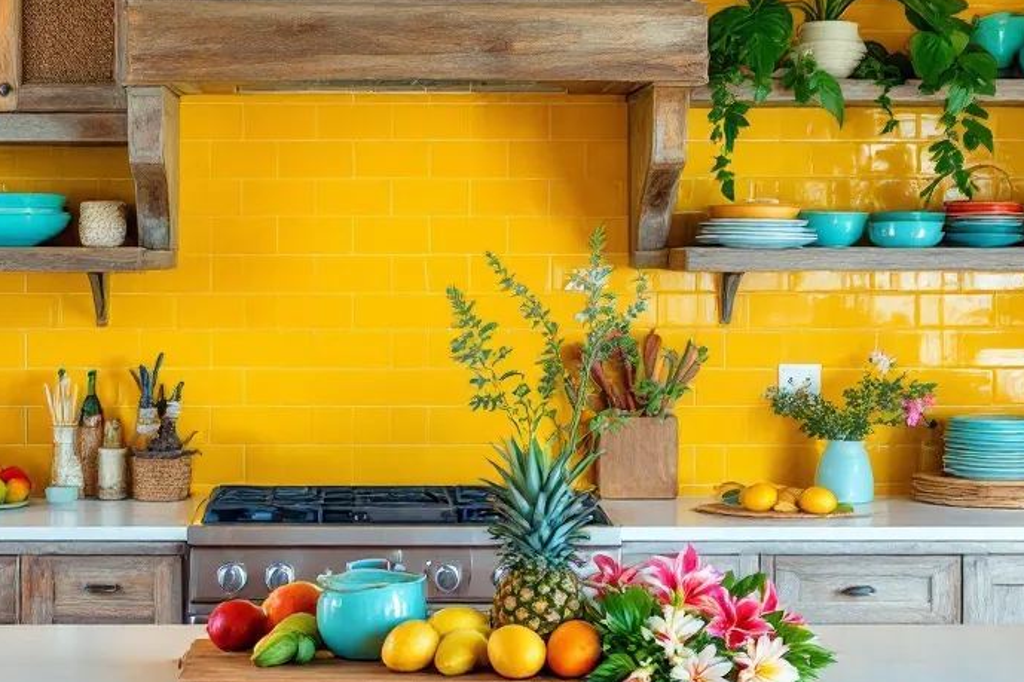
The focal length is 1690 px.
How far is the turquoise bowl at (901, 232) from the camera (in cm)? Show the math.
Endpoints: (867, 233), (943, 234)
Actual size: about 20.7 cm
Size in the image = sqrt((943 - 867)^2 + (234 - 233)^2) = 76 px
Depth = focal length * actual size / size in the image = 1690 * 20.7 / 76 = 460.3 cm
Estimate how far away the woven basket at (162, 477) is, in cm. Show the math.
Endpoints: (130, 476), (192, 476)
Actual size: about 16.8 cm
Size in the image = 192 - 130 = 62 px
Depth = focal length * actual size / size in the image = 1690 * 16.8 / 62 = 457.9 cm
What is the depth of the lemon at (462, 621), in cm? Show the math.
Endpoints: (429, 621), (487, 618)
Actual size: about 8.6 cm
Size in the image = sqrt((487 - 429)^2 + (621 - 618)^2) = 58 px
Depth = focal length * actual size / size in the image = 1690 * 8.6 / 58 = 250.6 cm
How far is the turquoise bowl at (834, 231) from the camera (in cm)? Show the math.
Endpoints: (799, 218), (868, 218)
Actual size: about 18.7 cm
Size in the image = 868 - 799 = 69 px
Depth = focal length * actual size / size in the image = 1690 * 18.7 / 69 = 458.0 cm
